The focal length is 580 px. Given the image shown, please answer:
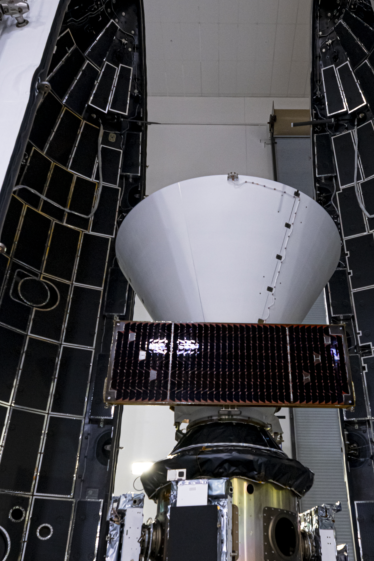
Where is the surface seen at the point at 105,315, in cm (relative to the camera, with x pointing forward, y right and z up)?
(575, -79, -37)

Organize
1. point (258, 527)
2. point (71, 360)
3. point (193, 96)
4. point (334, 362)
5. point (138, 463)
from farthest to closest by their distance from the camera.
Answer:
1. point (193, 96)
2. point (138, 463)
3. point (71, 360)
4. point (334, 362)
5. point (258, 527)

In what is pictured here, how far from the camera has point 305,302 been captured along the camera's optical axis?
4.73 meters

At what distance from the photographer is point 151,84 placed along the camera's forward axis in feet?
33.4

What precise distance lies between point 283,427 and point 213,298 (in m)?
3.59

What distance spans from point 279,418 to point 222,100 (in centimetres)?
675

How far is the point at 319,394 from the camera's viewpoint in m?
3.89

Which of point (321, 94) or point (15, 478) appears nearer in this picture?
point (15, 478)

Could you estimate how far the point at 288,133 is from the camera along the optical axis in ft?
31.0

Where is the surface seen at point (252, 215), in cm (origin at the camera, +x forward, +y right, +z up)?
(457, 51, 48)

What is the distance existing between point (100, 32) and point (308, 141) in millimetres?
3664

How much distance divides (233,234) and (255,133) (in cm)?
563

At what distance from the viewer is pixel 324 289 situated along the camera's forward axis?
620cm

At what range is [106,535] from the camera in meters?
4.56

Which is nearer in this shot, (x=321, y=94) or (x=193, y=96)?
(x=321, y=94)

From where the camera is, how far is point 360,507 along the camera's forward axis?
182 inches

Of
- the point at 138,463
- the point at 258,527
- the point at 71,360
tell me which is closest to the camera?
the point at 258,527

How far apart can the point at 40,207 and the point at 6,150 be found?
7.45 ft

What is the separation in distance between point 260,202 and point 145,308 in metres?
1.86

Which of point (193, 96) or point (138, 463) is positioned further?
point (193, 96)

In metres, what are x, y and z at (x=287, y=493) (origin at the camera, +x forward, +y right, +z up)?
(3.65, 0.67, -1.42)

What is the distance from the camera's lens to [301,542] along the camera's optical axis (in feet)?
11.8

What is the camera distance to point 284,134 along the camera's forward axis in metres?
9.46
